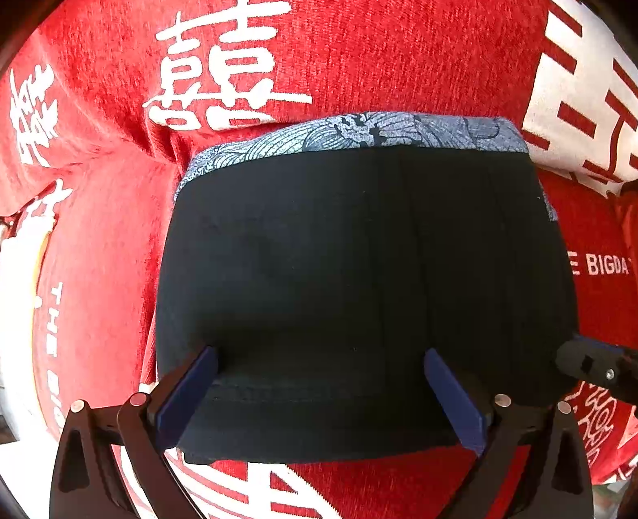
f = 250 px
Give the pixel coordinates of the black pants. -> x=359, y=281
Compute the depth of point x=410, y=398 in camera coordinates. Tell me briefly. -> Depth: 95 mm.
